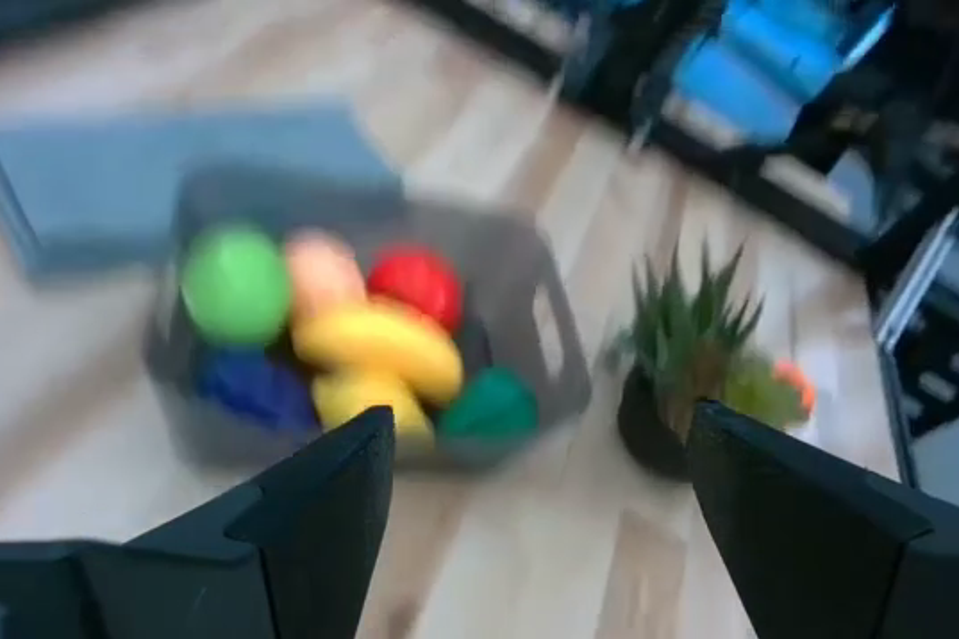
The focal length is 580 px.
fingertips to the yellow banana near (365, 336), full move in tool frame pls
Left by 2.7 inches; down by 1.8 inches; forward by 6.6 inches
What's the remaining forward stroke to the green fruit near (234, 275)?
5.7 inches
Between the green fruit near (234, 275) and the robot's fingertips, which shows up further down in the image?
The robot's fingertips
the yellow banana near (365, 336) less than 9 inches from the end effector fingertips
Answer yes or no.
Yes
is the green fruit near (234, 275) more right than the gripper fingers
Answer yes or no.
No
